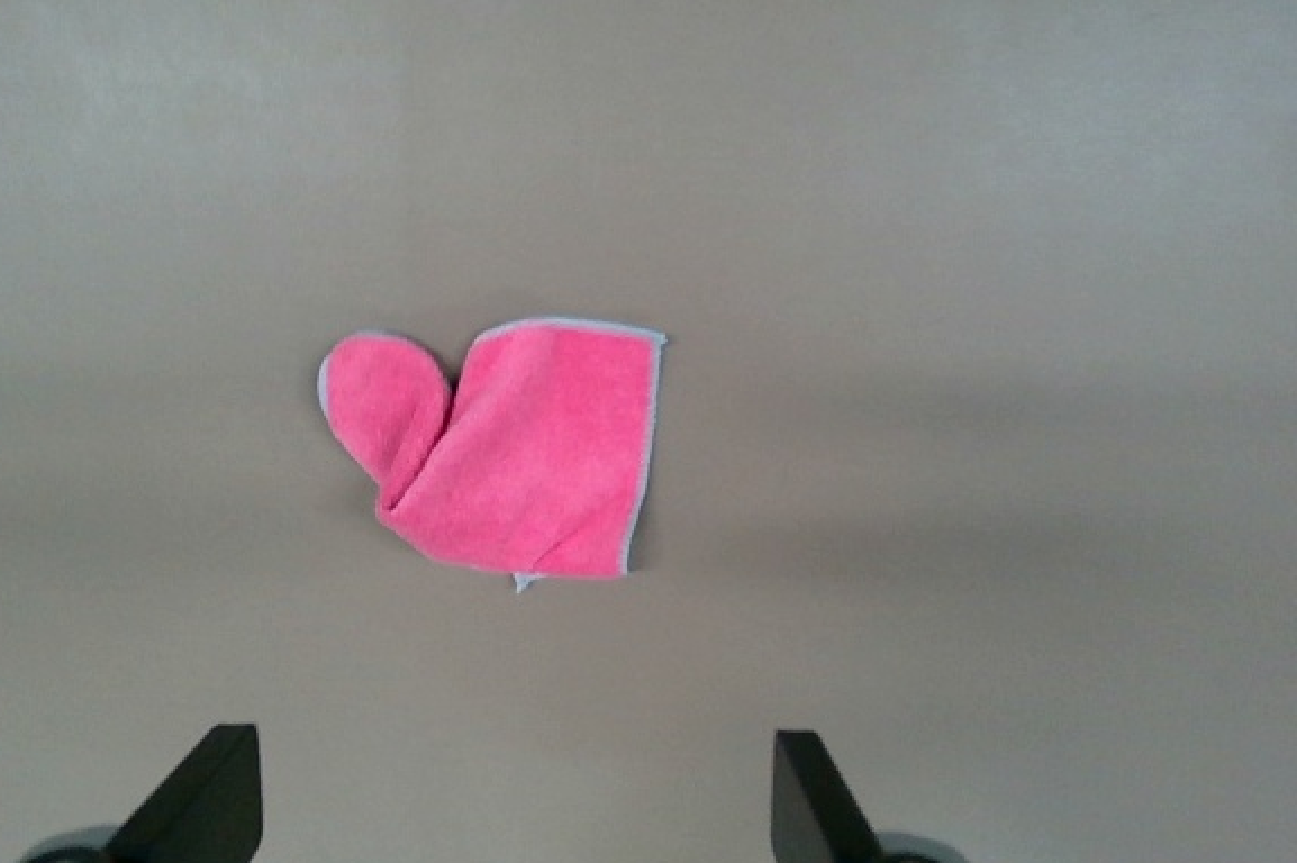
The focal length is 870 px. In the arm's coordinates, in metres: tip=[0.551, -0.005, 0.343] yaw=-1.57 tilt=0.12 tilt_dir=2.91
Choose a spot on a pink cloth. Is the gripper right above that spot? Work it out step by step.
Pink cloth: at (515, 473)
Going straight down, the gripper lands at: (574, 398)
Error right in the picture ≈ -0.034 m
Error up in the picture ≈ -0.041 m
Picture right, in the arm's axes = (cos(yaw), sin(yaw)) = (cos(-1.57), sin(-1.57)) = (0.001, -1.000)
Picture up, in the arm's axes = (-sin(yaw), cos(yaw)) = (1.000, 0.001)
Move = error right * picture right + error up * picture up = -0.034 * (0.001, -1.000) + (-0.041) * (1.000, 0.001) = (-0.041, 0.034) m
Target = tip + move = (0.551, -0.005) + (-0.041, 0.034) = (0.510, 0.029) m
Length of the move = sqrt((-0.041)^2 + 0.034^2) = 0.053 m
Lined up (within 0.02 m)? 0.053 >= 0.02, so no
